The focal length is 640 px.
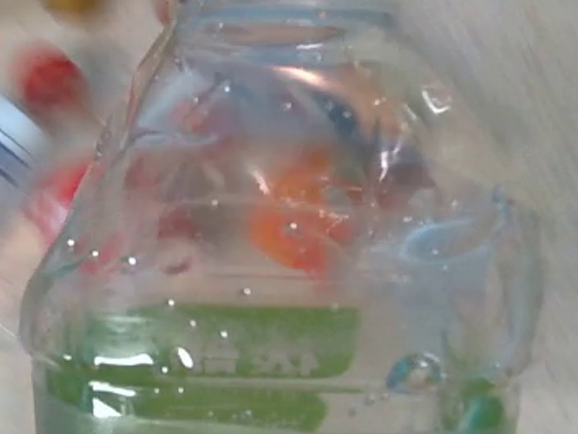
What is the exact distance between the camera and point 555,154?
0.29 meters

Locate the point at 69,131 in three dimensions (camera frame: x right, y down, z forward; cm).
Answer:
(-11.6, -4.5, 33.5)

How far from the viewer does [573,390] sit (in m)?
0.25

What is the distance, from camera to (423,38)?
319 mm

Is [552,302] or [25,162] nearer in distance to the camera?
[552,302]

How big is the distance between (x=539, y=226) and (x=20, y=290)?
0.24 metres

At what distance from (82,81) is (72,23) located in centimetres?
4.0

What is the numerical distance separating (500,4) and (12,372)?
0.29 m

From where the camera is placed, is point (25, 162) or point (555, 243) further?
point (25, 162)

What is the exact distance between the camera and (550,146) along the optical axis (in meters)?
0.29

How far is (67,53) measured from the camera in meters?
0.35

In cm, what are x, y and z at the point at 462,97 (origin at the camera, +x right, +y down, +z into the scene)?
(8.0, -5.5, 30.5)

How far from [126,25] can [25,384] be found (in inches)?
7.73

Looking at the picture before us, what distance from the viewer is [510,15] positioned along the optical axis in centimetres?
31.6

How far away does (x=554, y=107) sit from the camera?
0.972ft

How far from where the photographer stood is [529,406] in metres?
0.26
